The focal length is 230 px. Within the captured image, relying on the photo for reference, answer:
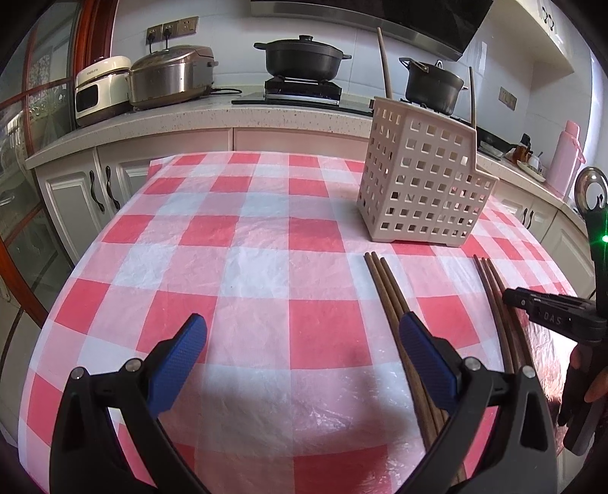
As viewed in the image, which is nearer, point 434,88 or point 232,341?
point 232,341

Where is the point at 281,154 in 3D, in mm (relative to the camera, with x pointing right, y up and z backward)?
(-43, 192, -444)

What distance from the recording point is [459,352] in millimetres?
149

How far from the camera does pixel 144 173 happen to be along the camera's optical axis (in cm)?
44.7

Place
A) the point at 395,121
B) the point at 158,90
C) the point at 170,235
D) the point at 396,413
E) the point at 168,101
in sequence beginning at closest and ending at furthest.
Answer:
the point at 396,413, the point at 395,121, the point at 170,235, the point at 158,90, the point at 168,101

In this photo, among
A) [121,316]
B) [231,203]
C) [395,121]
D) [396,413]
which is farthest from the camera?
[231,203]

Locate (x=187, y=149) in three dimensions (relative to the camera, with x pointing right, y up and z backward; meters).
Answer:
(-0.247, 0.215, -0.425)

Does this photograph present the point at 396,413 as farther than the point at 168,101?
No

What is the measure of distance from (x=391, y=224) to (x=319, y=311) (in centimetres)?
12.4

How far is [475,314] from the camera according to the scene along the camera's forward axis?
17.9 centimetres

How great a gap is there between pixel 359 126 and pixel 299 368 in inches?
16.94

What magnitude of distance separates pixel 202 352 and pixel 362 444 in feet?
0.387

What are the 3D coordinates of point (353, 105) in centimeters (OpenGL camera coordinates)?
(15.5, 44.9, -61.5)

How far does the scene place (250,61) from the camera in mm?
722

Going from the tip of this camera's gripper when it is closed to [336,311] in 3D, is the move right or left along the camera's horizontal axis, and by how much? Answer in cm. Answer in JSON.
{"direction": "right", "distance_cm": 2.6}

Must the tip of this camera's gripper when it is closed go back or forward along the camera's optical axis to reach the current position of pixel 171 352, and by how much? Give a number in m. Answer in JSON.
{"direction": "back", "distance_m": 0.053}

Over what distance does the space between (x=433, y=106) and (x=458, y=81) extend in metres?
0.147

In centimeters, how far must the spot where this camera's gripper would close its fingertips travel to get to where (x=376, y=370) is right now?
6.9

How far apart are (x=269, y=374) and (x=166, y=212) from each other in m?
0.232

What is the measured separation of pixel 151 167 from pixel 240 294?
41.5 cm

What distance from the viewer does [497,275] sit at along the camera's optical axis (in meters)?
0.223

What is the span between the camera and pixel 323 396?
125 millimetres

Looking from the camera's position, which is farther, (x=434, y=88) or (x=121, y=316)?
(x=434, y=88)

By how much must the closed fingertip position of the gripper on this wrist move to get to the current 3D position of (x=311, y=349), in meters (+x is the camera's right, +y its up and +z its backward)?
(0.006, -0.033, -0.019)

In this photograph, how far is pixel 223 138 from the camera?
41.9 cm

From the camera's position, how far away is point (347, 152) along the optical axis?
1.487 feet

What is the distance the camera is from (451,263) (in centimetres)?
23.5
